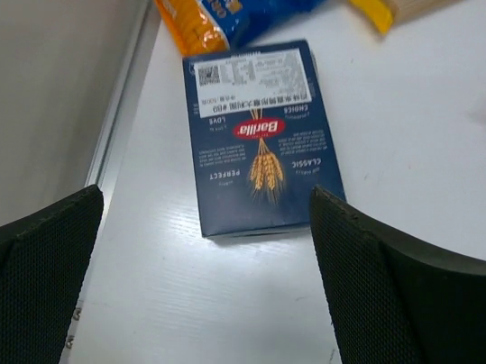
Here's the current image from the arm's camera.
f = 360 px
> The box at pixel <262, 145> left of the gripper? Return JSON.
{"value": false}
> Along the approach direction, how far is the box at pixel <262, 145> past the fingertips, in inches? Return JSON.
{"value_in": 6}
